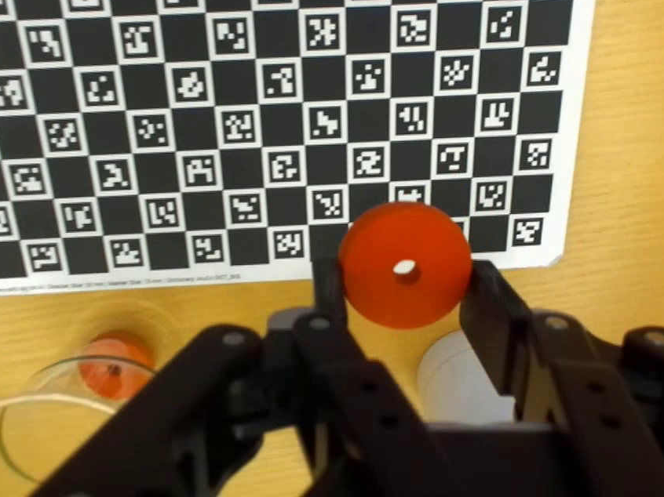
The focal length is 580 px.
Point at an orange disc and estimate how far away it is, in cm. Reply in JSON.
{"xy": [403, 248], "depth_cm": 15.9}
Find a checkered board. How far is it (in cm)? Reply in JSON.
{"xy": [194, 90], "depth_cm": 25.8}
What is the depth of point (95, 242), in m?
0.281
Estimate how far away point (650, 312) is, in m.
0.315
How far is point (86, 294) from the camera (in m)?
0.297
